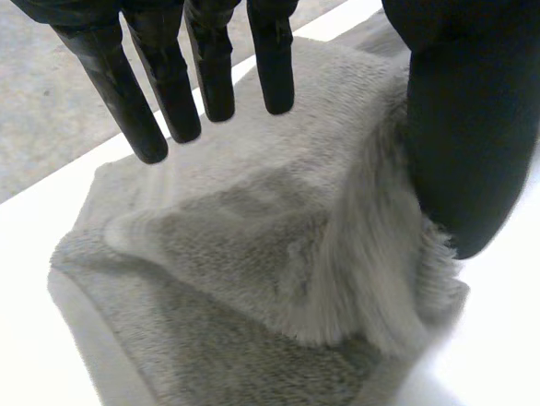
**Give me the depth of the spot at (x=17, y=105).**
52.4 cm

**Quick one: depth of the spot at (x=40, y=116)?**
54.1 cm

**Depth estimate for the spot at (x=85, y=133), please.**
57.6 cm

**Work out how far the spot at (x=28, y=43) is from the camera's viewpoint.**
51.1 cm

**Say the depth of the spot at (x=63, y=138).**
56.3 cm

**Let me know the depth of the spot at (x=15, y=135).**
53.2 cm

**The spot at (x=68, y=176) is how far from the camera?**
54.0 cm

